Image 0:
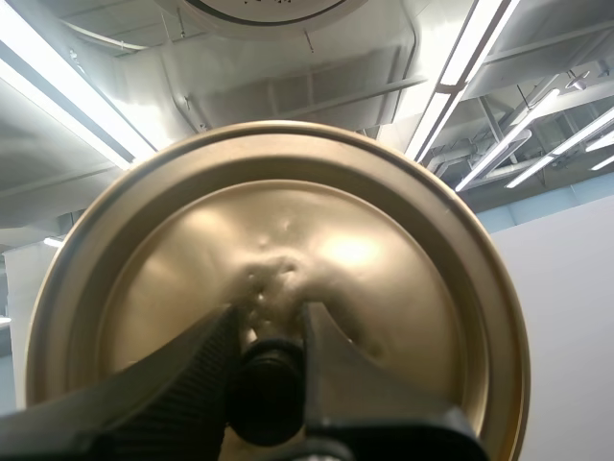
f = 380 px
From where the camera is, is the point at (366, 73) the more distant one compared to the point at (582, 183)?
no
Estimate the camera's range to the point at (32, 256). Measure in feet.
14.6
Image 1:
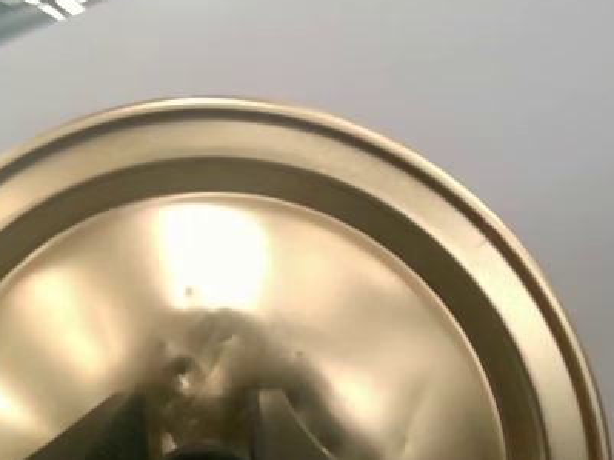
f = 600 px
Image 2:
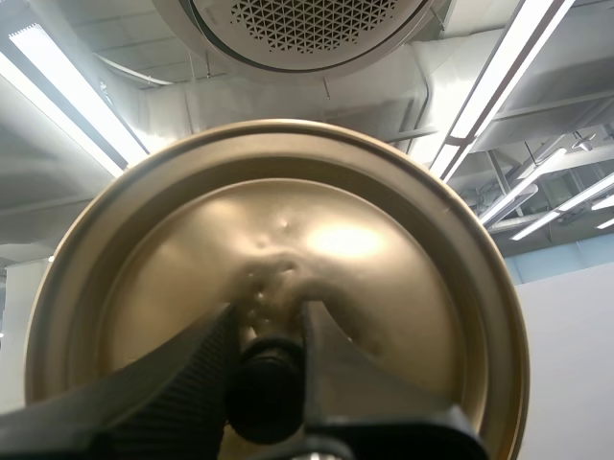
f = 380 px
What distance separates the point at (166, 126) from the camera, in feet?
7.0
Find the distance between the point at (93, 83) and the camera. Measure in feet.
4.8
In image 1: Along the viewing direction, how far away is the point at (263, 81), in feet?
1.4
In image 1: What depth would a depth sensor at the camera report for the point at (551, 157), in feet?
1.5
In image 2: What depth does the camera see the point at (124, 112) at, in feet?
6.7
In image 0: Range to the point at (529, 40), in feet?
7.8
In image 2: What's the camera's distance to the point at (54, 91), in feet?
4.5
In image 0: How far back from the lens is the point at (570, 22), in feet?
7.6
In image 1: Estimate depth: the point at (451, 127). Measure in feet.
1.5
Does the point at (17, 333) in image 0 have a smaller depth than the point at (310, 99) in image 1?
no
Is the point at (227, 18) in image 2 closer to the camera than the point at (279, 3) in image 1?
no
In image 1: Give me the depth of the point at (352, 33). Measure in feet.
1.4
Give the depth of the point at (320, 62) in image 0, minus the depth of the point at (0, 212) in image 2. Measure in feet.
-1.0
